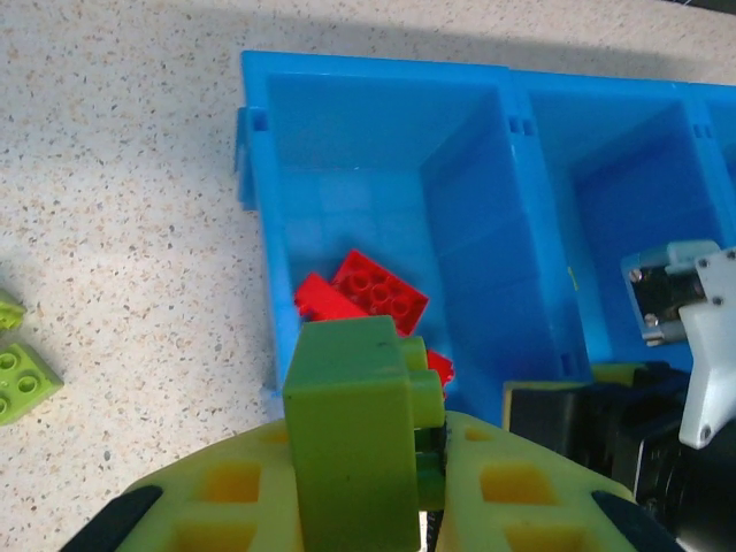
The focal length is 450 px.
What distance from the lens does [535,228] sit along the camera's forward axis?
24.5 centimetres

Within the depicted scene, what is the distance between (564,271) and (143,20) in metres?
0.329

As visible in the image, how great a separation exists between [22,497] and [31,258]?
0.439 ft

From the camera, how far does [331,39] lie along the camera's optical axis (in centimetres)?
35.9

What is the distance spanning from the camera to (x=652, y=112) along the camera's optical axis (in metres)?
0.310

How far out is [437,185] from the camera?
32.8 cm

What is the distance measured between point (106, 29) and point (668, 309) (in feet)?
1.228

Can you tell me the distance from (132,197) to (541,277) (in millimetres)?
256

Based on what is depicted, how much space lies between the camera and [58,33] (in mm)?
295

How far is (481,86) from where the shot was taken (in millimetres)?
259

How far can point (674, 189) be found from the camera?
0.313 meters

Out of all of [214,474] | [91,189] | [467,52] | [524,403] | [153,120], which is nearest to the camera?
[214,474]

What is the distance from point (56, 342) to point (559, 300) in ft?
0.946

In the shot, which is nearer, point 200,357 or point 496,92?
point 496,92

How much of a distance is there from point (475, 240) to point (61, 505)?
0.940ft

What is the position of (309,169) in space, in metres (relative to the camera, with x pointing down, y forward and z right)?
(-0.077, 0.324, -0.042)

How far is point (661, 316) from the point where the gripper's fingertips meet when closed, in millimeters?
146

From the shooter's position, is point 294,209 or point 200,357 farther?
point 294,209

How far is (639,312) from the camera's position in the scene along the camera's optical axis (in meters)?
0.186

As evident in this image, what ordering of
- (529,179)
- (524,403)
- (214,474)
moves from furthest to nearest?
(529,179), (524,403), (214,474)

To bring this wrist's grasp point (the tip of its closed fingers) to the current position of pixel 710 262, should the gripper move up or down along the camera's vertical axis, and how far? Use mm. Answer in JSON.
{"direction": "up", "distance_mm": 39}

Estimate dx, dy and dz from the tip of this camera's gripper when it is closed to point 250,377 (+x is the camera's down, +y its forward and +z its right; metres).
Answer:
(0.032, 0.197, -0.078)

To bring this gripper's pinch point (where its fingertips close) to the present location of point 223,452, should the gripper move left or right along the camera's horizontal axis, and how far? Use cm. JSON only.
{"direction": "left", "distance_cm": 2.5}

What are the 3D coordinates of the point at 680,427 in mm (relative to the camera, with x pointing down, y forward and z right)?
(58, 168, 119)

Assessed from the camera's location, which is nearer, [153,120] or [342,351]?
[342,351]

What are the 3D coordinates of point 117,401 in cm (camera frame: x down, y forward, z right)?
(7.5, 26.4, -14.9)

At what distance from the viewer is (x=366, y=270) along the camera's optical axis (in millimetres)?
298
